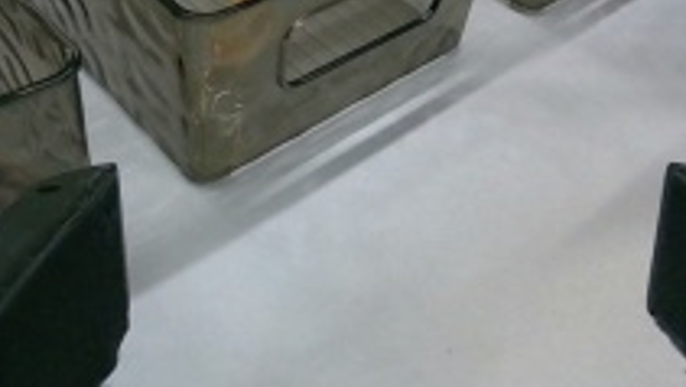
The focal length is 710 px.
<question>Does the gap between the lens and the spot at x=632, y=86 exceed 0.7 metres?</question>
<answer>No.</answer>
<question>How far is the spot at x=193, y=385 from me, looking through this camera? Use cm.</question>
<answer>Roughly 20.8 centimetres.</answer>
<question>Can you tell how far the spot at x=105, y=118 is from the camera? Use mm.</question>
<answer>Roughly 272 millimetres.</answer>
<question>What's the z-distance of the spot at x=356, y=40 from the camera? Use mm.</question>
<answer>Roughly 317 millimetres.</answer>
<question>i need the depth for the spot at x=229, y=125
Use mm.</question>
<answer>Roughly 240 millimetres.</answer>
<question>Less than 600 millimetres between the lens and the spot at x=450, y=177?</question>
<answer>Yes.</answer>
